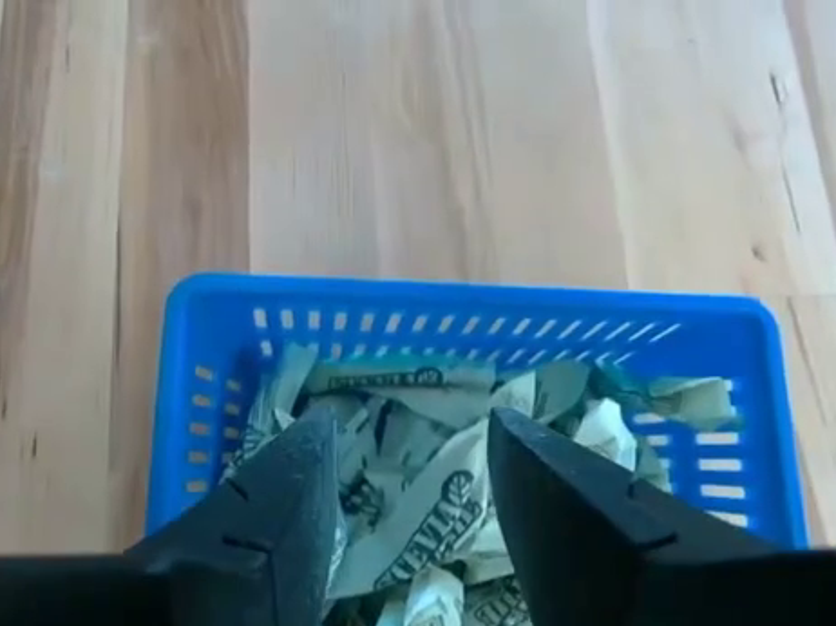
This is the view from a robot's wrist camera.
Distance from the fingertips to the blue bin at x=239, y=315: 0.067 m.
